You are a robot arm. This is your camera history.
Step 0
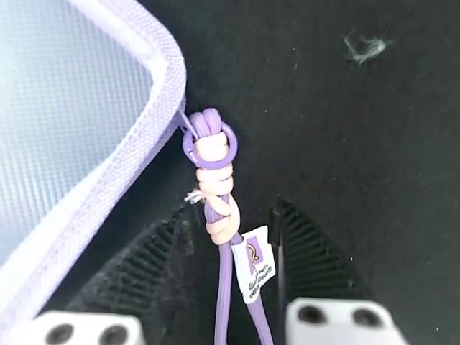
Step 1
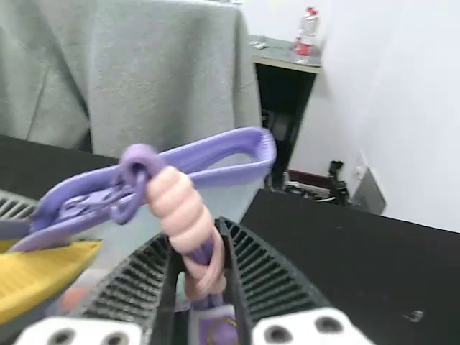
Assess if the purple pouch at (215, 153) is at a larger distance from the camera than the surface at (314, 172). No.
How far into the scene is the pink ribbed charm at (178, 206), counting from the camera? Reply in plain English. Its depth is about 10.9 cm.
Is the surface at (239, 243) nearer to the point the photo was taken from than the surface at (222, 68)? Yes.
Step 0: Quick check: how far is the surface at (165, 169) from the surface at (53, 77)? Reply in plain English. 5.8 cm
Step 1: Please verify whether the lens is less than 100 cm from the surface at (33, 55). Yes.
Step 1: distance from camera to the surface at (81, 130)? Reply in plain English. 64.5 cm or so.
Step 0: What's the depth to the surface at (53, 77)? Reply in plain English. About 12.8 cm.
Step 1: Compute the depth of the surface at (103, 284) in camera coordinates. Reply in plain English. I'd say 9.0 cm.
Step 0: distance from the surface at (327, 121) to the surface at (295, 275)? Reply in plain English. Around 9.5 cm, point to point.
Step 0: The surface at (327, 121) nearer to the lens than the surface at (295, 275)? No.
